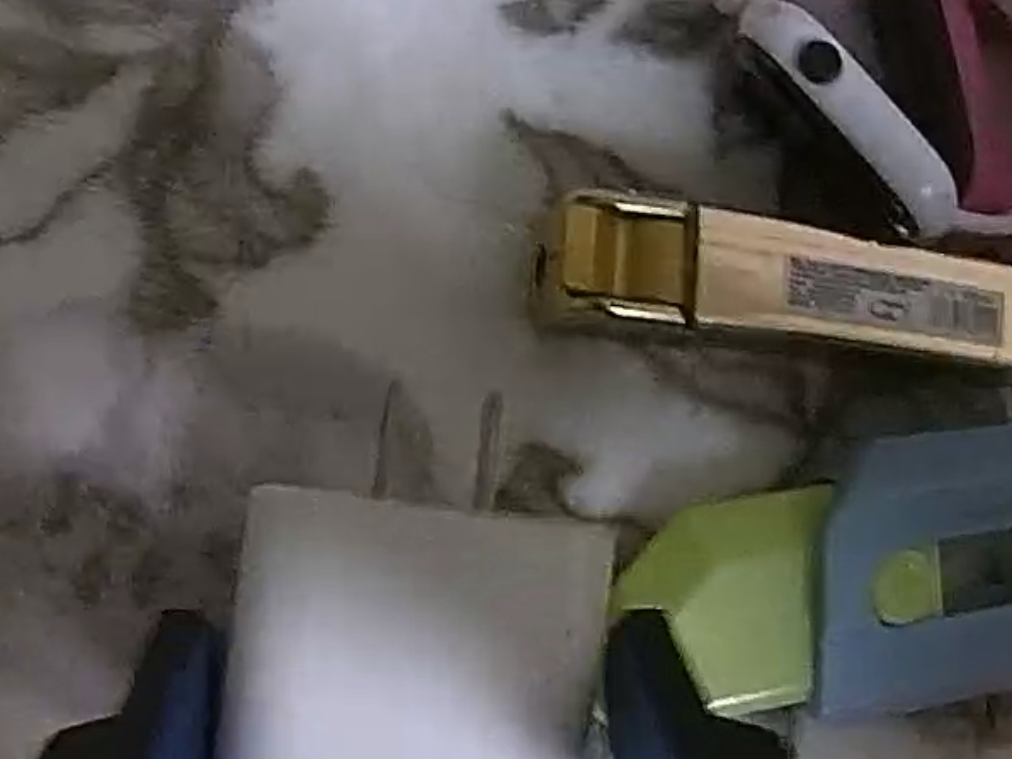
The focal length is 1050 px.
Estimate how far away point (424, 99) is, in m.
0.145
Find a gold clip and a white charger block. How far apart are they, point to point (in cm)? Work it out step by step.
Gold clip: at (798, 290), depth ~ 12.6 cm
White charger block: at (407, 662), depth ~ 10.8 cm
Gap across the image ~ 6.5 cm
Depth gap = 12.6 - 10.8 = 1.8 cm
Distance = sqrt(gap across the image**2 + depth gap**2) = sqrt(6.5**2 + 1.8**2) = 6.7 cm
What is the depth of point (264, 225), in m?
0.139
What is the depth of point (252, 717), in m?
0.106
